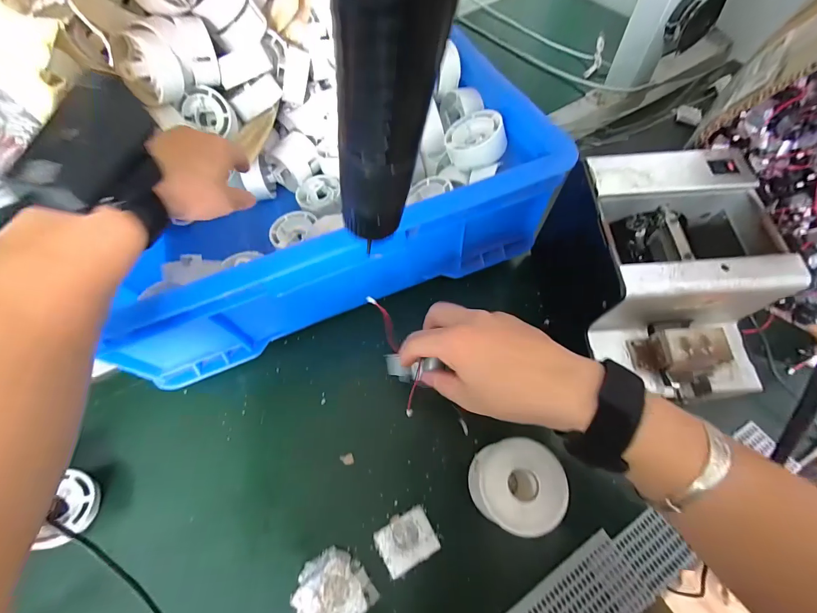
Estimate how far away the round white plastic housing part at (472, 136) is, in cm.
32.6
